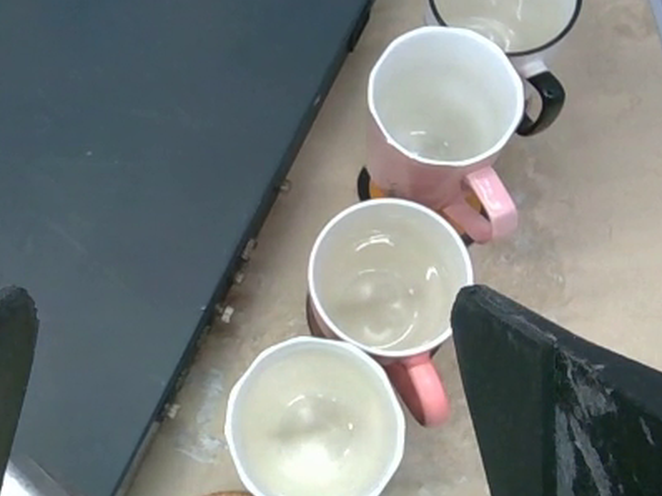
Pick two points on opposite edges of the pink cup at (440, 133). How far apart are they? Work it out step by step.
Actual span ≈ 8.1 cm
Opposite edges: (367, 129), (510, 137)
Span in the image = sqrt((510 - 367)^2 + (137 - 129)^2) = 143 px
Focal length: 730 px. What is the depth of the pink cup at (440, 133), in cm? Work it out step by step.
Depth = focal length * actual span / span in the image = 730 * 8.1 / 143 = 41.3 cm
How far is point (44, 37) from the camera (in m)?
0.506
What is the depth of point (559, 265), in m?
0.468
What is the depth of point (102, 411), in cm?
42.0
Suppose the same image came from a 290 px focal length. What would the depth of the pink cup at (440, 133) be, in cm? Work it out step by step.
Depth = focal length * actual span / span in the image = 290 * 8.1 / 143 = 16.4 cm
